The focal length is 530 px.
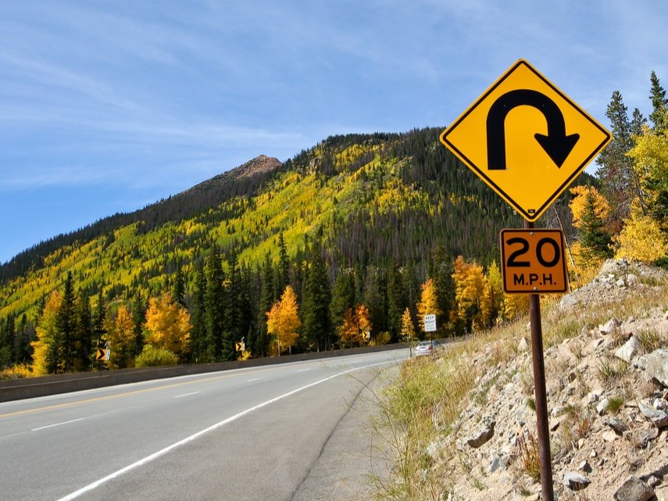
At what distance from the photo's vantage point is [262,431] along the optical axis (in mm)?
10809

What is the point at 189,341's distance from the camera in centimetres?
7558

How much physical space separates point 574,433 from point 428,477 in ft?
5.34

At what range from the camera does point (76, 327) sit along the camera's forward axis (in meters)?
71.9

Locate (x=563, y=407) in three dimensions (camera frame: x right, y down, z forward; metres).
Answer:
(2.11, 1.44, 4.80)

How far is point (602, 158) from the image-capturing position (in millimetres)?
44122

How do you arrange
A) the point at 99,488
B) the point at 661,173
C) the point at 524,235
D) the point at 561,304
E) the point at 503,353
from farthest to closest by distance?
the point at 661,173 > the point at 561,304 > the point at 503,353 > the point at 99,488 > the point at 524,235

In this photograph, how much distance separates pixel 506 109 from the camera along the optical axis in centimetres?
397

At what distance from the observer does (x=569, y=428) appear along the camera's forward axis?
14.5ft

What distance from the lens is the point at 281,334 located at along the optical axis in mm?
77560

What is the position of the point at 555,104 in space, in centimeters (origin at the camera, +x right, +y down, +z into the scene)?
(168, -111, 394)

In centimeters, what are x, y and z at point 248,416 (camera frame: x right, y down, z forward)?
(-204, 398, 1281)

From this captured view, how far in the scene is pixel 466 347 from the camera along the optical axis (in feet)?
37.9

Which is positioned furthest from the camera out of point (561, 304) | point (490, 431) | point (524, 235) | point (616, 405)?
point (561, 304)

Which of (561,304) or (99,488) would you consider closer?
(99,488)

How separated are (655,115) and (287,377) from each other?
29563mm

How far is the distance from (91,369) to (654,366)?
262 feet

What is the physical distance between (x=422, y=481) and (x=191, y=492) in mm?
3030

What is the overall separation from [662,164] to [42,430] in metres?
31.3

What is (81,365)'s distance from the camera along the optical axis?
7269cm

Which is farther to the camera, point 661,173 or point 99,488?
point 661,173

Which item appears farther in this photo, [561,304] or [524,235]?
[561,304]

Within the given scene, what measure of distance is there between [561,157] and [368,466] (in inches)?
219
